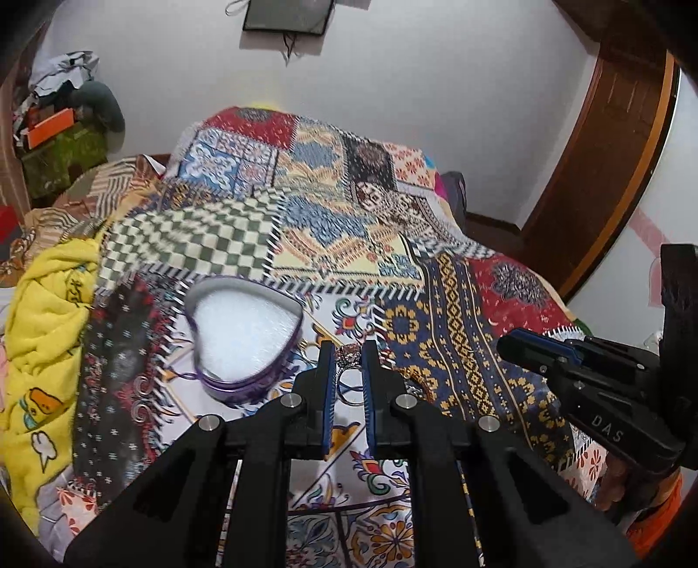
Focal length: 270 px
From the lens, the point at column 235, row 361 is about 17 centimeters away.
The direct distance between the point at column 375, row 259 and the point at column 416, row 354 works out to 12 centimeters.
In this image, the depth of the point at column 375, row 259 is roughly 31 centimeters.
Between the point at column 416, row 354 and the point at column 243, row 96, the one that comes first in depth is the point at column 416, row 354.
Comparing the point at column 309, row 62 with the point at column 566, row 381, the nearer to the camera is the point at column 566, row 381.
